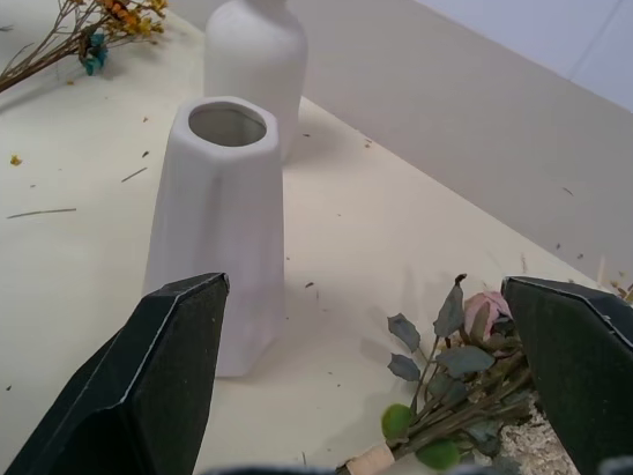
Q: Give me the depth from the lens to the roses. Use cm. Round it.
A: approximately 27 cm
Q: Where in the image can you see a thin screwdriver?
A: I'd need a view that shows the thin screwdriver, and this one doesn't.
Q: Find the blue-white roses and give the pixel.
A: I can't tell, because I don't see any blue-white roses.
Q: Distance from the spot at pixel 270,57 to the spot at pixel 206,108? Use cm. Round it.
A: approximately 15 cm
